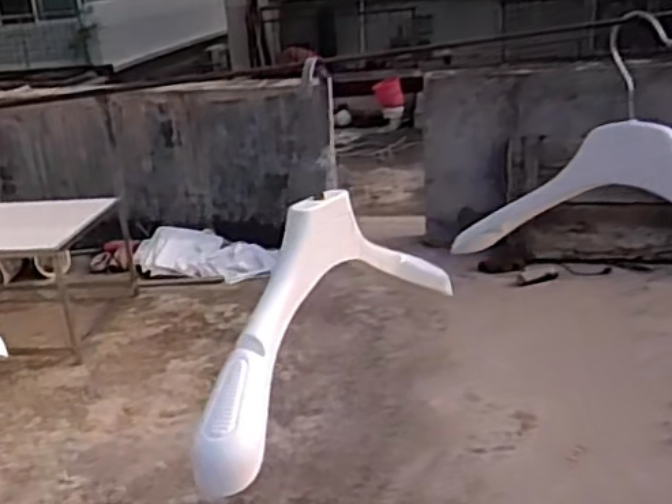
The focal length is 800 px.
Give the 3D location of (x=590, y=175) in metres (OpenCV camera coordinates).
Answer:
(0.209, -0.061, 0.692)

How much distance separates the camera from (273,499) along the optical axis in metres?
2.51

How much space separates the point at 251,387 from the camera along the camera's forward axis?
0.48 meters

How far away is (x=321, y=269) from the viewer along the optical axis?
569mm

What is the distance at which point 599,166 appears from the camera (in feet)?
2.24

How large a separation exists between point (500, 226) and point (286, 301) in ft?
1.09

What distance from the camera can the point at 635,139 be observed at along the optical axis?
64.6cm

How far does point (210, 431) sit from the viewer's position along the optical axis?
0.45 metres

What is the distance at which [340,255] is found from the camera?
1.961ft

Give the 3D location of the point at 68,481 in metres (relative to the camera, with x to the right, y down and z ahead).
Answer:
(-0.926, 0.798, 2.665)

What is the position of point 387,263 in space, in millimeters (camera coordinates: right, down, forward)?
(41, 12, 674)

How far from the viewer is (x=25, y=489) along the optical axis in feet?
8.66

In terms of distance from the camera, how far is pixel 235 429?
1.486 ft
